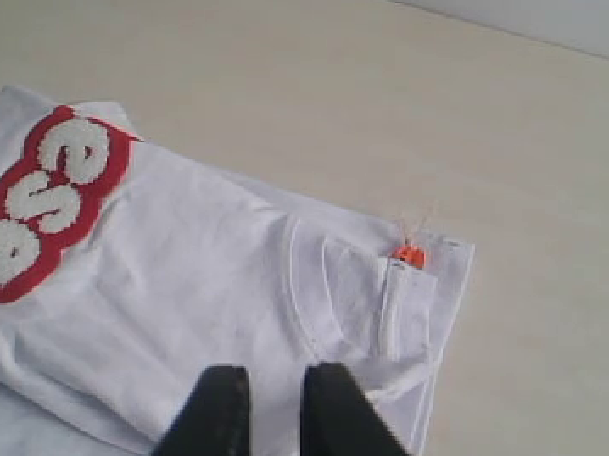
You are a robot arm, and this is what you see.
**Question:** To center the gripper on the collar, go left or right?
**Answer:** right

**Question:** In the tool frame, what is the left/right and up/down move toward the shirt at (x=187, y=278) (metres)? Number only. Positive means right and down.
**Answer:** -0.042, 0.125

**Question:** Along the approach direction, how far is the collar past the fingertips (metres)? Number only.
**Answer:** 0.293

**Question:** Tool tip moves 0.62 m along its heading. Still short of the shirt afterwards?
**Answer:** Nope.

